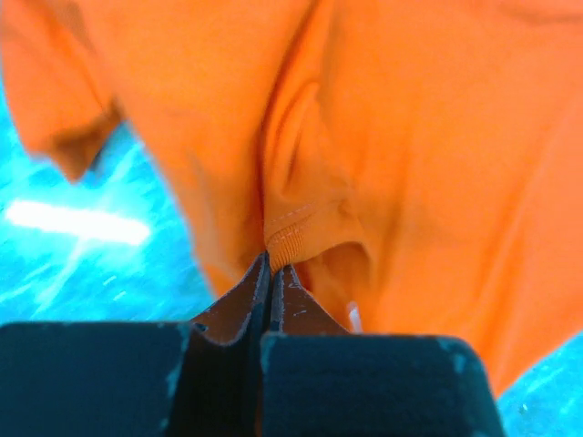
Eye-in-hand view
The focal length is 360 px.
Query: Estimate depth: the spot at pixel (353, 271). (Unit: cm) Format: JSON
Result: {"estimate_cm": 23.4}
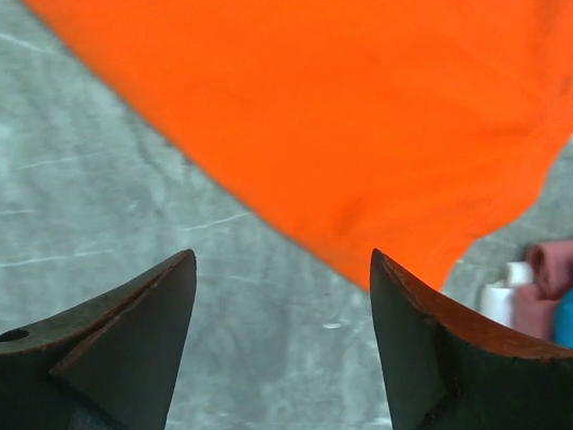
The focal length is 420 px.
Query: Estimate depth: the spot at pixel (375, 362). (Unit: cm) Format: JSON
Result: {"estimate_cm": 25.8}
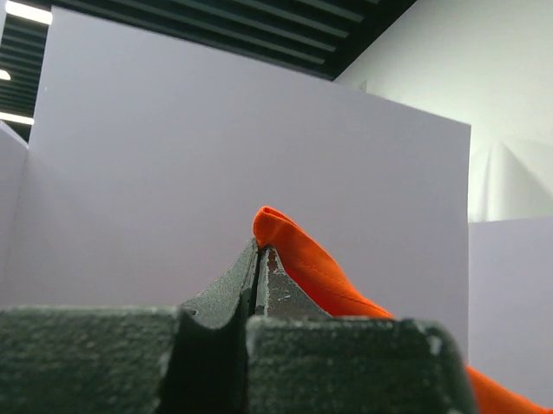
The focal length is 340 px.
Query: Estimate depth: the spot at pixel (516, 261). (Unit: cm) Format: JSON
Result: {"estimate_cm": 91.9}
